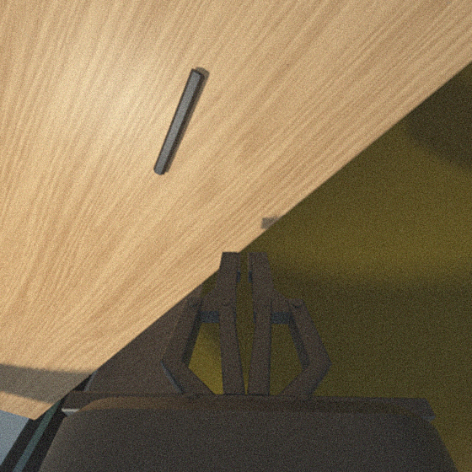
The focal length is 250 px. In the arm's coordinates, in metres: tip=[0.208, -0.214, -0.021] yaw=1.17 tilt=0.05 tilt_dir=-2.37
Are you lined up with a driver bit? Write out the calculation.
Driver bit: at (179, 120)
Where the gripper would land: (246, 222)
Gap right in the image ≈ -0.039 m
Gap up in the image ≈ 0.071 m
Image right, in the arm's axes = (cos(yaw), sin(yaw)) = (cos(1.17), sin(1.17)) = (0.390, 0.921)
Image up, in the arm's axes = (-sin(yaw), cos(yaw)) = (-0.921, 0.390)
Move = gap right * image right + gap up * image up = -0.039 * (0.390, 0.921) + 0.071 * (-0.921, 0.390) = (-0.081, -0.008) m
New position = tip + move = (0.208, -0.214) + (-0.081, -0.008) = (0.127, -0.222) m
Length of the move = sqrt((-0.081)^2 + (-0.008)^2) = 0.081 m
Lined up (within 0.02 m)? 0.081 >= 0.02, so no
